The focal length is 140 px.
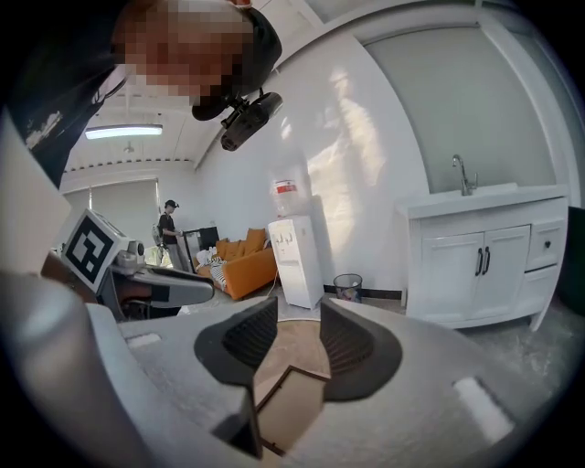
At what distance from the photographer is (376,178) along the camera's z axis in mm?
953

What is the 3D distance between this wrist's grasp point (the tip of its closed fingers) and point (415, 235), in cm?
64.5

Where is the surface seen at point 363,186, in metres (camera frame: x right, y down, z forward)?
(0.550, -0.355, 1.025)

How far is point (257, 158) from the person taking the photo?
1696 mm

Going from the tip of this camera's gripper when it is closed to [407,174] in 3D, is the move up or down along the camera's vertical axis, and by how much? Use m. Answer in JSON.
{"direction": "up", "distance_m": 0.461}

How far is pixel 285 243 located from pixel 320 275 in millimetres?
520

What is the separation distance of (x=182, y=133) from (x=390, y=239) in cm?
372.0

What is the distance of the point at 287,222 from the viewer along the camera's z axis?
1.160 metres

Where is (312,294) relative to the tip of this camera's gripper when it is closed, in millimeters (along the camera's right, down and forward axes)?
(163, 564, 1117)

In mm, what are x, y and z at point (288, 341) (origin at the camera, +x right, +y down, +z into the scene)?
(-29, 441, 455)

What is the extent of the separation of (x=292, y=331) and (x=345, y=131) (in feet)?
4.696

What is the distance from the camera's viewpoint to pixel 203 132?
2.163 metres

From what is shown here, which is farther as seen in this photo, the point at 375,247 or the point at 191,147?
the point at 191,147

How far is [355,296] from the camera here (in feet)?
3.412

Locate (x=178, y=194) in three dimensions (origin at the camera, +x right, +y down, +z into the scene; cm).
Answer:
(-297.6, -90.2, 282.4)

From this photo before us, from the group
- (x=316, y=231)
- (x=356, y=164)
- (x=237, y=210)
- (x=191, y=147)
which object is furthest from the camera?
(x=191, y=147)

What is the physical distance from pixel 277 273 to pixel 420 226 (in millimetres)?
1687

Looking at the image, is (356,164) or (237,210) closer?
(356,164)

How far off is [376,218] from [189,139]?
3612 millimetres

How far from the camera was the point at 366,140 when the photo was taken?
3.017 ft

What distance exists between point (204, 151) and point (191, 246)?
2.192 m

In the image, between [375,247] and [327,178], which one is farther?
[327,178]

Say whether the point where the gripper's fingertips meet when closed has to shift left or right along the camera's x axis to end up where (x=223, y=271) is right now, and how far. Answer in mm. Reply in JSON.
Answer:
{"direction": "left", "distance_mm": 758}

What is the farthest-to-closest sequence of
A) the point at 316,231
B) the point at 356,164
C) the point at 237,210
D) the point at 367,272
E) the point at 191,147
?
1. the point at 191,147
2. the point at 237,210
3. the point at 316,231
4. the point at 367,272
5. the point at 356,164

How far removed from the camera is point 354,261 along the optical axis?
3.913 ft

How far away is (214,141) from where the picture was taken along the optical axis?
94.92 inches

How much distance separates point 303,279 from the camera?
1179mm
